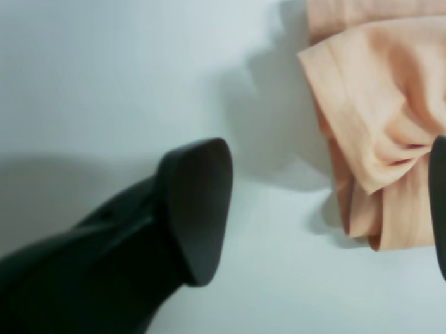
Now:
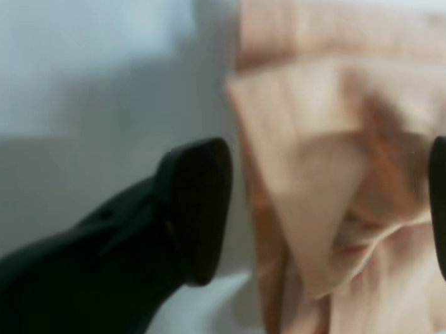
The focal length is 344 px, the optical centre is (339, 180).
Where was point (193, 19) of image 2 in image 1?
[281, 21]
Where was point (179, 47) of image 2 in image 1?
[273, 41]
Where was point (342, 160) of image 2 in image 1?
[379, 93]
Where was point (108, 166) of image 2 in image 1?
[240, 122]
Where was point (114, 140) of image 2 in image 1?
[242, 106]
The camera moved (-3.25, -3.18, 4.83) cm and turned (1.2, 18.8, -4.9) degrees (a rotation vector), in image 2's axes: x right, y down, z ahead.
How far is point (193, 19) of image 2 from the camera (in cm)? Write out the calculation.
Match in image 1: (281, 21)
Lens distortion: small
With the camera's turn undone = (281, 21) rotated by (-1.2, -18.8, 4.9) degrees = (171, 3)
Parallax in x = 171 - 193 = -22 px
Pixels from centre = 171 - 339 = -168 px
Depth = (focal length * move right - pixels from centre * move ahead) / parallax = (344 * (-3.25) - (-168) * 4.83) / (-22) = (-1118 - (-811.44)) / (-22) = -306.56 / (-22) = 13.9 cm
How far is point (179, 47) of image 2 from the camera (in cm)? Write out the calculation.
Match in image 1: (273, 41)
Lens distortion: small
With the camera's turn undone = (273, 41) rotated by (-1.2, -18.8, 4.9) degrees = (159, 22)
Parallax in y = 22 - 47 = -25 px
Pixels from centre = 22 - 180 = -158 px
Depth = (focal length * move down - pixels from centre * move ahead) / parallax = (344 * (-3.18) - (-158) * 4.83) / (-25) = (-1093.92 - (-763.14)) / (-25) = -330.78 / (-25) = 13.2 cm
